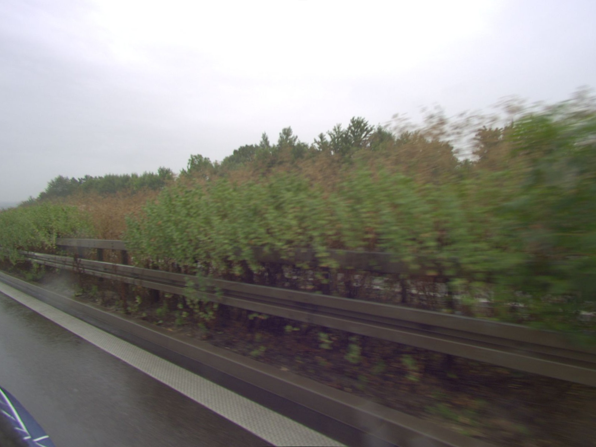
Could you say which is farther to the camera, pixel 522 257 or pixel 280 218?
pixel 280 218

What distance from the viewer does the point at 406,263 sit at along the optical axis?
3.02 metres

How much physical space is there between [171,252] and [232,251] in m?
1.29

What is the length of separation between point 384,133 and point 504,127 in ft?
4.10

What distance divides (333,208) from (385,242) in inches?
42.7

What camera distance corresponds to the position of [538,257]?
2.29m

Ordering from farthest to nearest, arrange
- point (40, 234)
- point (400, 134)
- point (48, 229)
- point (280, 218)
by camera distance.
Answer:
point (48, 229), point (40, 234), point (280, 218), point (400, 134)

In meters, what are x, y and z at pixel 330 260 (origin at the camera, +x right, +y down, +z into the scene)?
(0.30, 0.33, 3.44)

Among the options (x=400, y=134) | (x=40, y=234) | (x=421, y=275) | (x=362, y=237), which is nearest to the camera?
(x=421, y=275)

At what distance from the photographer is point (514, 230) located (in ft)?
8.36

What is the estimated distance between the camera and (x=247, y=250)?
412 cm

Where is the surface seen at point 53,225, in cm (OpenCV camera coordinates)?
(-681, 5, 1048)

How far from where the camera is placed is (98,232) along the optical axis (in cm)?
912

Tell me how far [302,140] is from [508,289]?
2.15 metres

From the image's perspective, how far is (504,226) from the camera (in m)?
2.74

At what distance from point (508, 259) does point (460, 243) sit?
13.0 inches

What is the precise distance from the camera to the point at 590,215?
7.22 ft

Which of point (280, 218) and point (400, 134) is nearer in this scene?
point (400, 134)

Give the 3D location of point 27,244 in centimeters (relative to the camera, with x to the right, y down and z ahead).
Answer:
(-813, 61, 1133)

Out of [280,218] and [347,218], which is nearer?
[347,218]

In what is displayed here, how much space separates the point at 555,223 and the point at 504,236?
0.31m

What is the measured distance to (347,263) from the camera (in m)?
3.36

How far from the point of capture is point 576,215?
7.57 feet
